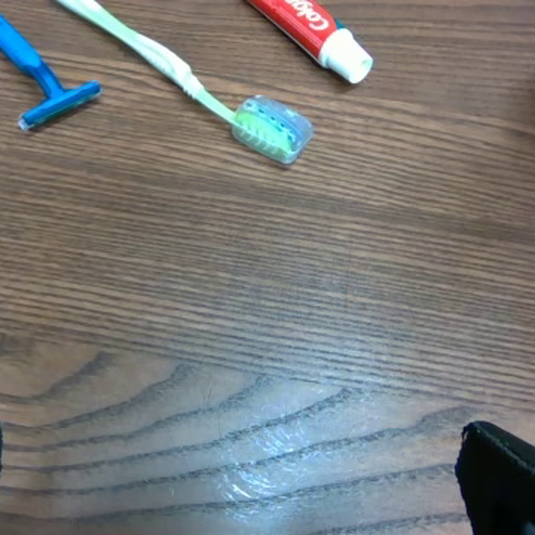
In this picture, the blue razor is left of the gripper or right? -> left
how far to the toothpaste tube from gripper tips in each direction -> 4 cm to the right, 8 cm up, 23 cm forward
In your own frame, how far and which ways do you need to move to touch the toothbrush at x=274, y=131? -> 2 cm to the right, 3 cm up, 16 cm forward
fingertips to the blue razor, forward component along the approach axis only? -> 17 cm
